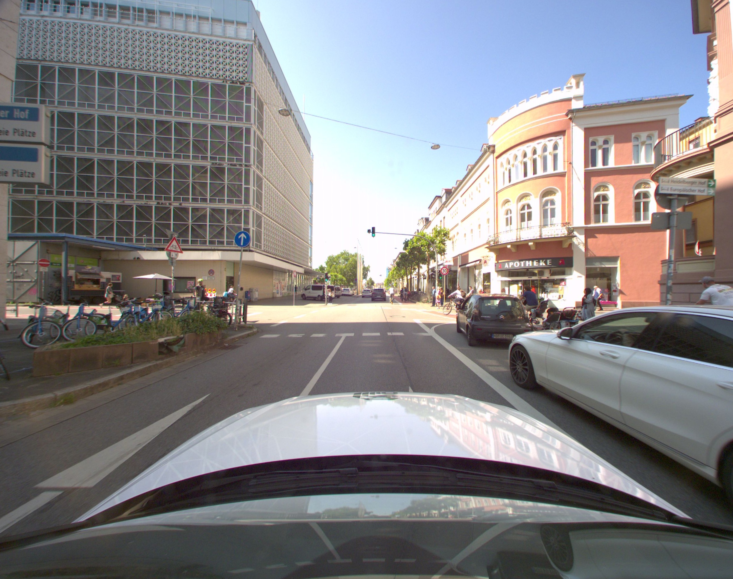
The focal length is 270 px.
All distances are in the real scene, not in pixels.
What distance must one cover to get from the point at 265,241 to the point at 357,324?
23705mm

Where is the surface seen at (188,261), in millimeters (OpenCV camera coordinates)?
(-16333, -2274, 24486)

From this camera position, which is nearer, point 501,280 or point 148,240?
point 501,280

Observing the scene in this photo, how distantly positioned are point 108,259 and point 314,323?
80.6 ft

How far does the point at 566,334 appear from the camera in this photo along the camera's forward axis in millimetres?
3442

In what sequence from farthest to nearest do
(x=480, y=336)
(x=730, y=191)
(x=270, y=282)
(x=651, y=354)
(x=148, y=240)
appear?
(x=270, y=282) > (x=148, y=240) > (x=730, y=191) > (x=480, y=336) > (x=651, y=354)

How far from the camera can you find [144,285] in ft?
80.9

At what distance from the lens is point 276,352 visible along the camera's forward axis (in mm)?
6908

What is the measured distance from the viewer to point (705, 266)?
888cm

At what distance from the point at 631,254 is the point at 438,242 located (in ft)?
48.9

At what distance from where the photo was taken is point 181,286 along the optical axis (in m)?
24.8

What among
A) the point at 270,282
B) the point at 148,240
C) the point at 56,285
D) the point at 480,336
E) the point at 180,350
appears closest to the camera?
the point at 180,350

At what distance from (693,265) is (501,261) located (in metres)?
13.9

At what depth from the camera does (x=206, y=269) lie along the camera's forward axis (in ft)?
80.5

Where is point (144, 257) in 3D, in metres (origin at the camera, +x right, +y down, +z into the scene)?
(-20.15, -2.63, 24.30)

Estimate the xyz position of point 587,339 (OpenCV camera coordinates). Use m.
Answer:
(2.55, 0.60, 3.24)

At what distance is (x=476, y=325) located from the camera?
286 inches

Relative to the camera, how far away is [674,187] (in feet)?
17.0

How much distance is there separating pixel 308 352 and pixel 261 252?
26.4 meters

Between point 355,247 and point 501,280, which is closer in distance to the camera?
point 501,280

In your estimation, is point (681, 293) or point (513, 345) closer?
point (513, 345)

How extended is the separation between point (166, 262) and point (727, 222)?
33.3 m

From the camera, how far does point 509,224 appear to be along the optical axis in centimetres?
2251
